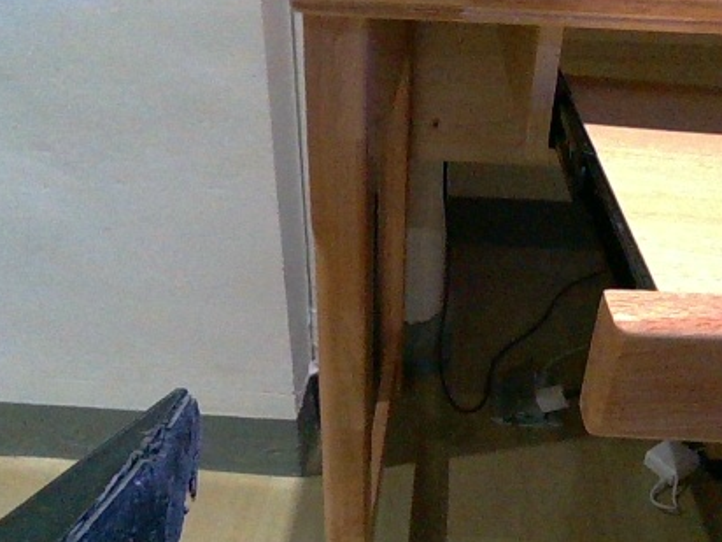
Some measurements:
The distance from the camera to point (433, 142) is 92cm.
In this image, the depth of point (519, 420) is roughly 109cm.
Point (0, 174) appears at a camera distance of 80cm.
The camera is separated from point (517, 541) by 90cm.
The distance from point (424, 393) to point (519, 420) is 16cm.
